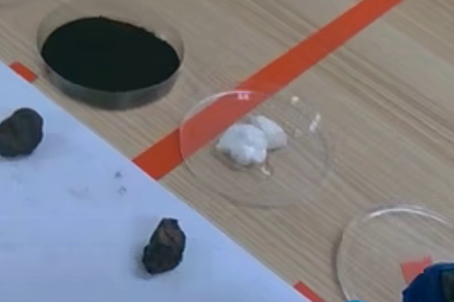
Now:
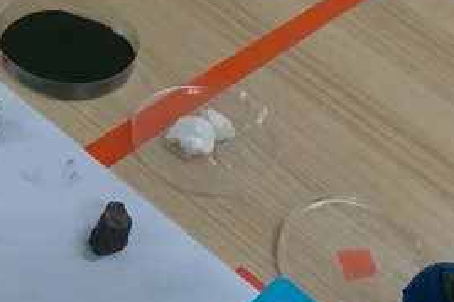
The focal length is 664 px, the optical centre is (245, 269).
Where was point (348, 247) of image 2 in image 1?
[411, 258]
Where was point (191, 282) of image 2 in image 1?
[249, 300]
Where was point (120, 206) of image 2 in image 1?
[173, 222]
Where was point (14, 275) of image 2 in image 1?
[66, 298]
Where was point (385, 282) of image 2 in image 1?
hidden
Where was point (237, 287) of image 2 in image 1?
out of view
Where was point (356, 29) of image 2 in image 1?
[407, 25]
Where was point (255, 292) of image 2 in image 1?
out of view
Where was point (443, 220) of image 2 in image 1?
out of view
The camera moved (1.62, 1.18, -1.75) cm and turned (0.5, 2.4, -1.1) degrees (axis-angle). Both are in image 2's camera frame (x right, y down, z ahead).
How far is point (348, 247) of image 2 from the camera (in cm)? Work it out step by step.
Same point in image 1: (411, 258)
Lens distortion: small
Corrected for the turn = (411, 258) rotated by (-0.5, -2.4, 1.1) degrees = (382, 267)
Parallax in x = 382 - 348 = 34 px
Pixels from centre = 382 - 245 = 137 px
Depth = (focal length · move right - pixels from centre · move ahead) / parallax = (664 · 1.62 - 137 · (-1.75)) / 34 = (1075.68 - (-239.75)) / 34 = 1315.43 / 34 = 38.7 cm
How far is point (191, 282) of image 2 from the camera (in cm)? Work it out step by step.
Same point in image 1: (249, 300)
Lens distortion: small
Corrected for the turn = (249, 300) rotated by (-0.5, -2.4, 1.1) degrees = (221, 306)
Parallax in x = 221 - 191 = 30 px
Pixels from centre = 221 - 245 = -24 px
Depth = (focal length · move right - pixels from centre · move ahead) / parallax = (664 · 1.62 - (-24) · (-1.75)) / 30 = (1075.68 - 42) / 30 = 1033.68 / 30 = 34.5 cm
